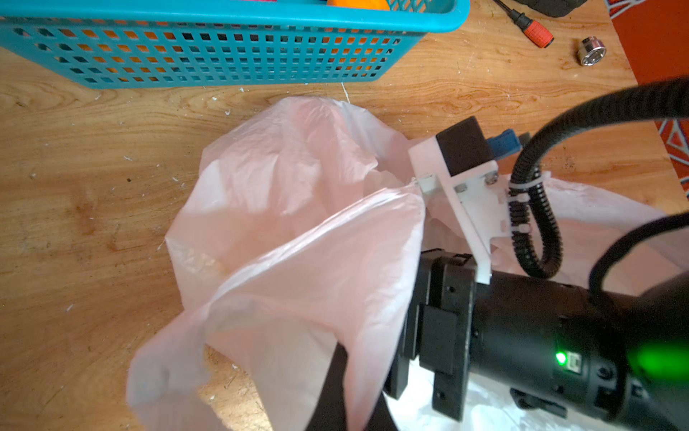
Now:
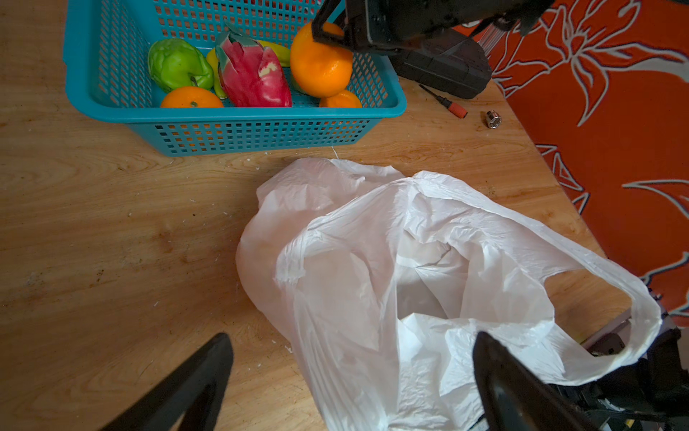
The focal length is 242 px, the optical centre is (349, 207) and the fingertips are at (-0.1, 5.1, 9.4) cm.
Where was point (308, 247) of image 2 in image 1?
[219, 323]
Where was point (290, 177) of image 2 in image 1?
[255, 135]
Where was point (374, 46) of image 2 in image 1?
out of view
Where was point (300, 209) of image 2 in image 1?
[256, 208]
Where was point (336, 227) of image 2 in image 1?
[281, 279]
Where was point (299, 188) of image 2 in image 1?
[262, 161]
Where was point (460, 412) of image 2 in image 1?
out of view
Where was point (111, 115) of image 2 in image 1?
out of view
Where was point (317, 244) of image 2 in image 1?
[239, 316]
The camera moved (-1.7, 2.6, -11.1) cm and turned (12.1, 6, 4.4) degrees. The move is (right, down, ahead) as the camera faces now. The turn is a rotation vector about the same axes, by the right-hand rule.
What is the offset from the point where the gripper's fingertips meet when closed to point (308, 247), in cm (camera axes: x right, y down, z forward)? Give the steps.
In image 1: (219, 323)
Lens distortion: small
Without the rotation = (219, 323) rotated by (-12.1, -6, -4.4) degrees = (175, 420)
Disparity in y = 420 - 247 = 173 px
Pixels from centre = 420 - 207 = 213 px
Depth = (focal length * move down - pixels from centre * move ahead) / disparity = (242 * 2.6 - 213 * (-11.1)) / 173 = (629.2 - (-2364.3)) / 173 = 2993.5 / 173 = 17.3 cm
Right of the camera ≈ -3.0 cm
Down from the camera ≈ 2.7 cm
From the fingertips = (right, down, depth) - fingertips = (-3.0, 2.7, 17.3) - (-0.1, 5.1, 9.4) = (-2.9, -2.4, 7.9) cm
If I closed now, would that point be between the fingertips? no
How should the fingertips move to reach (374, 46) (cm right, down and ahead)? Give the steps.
In image 1: out of view, so can't triangulate
Depth ≈ 21.8 cm
Right of the camera ≈ 2.2 cm
Down from the camera ≈ -13.6 cm
From the fingertips = (right, down, depth) - fingertips = (2.2, -13.6, 21.8) - (-0.1, 5.1, 9.4) = (2.3, -18.7, 12.4) cm
If I closed now, would that point be between the fingertips? no
